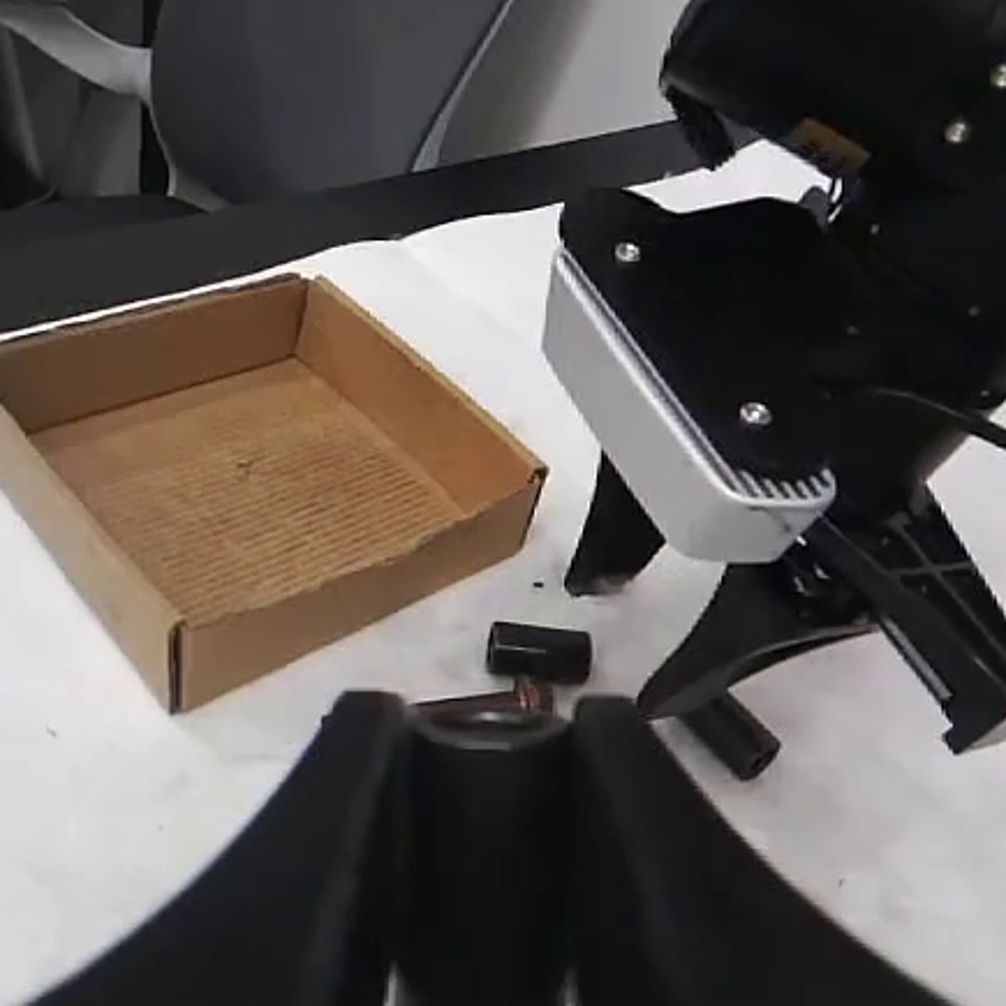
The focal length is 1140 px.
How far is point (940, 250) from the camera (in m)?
0.221
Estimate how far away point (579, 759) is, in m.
0.104
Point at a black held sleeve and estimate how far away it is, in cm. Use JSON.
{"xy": [477, 889], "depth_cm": 10.5}
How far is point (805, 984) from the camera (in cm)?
6.8
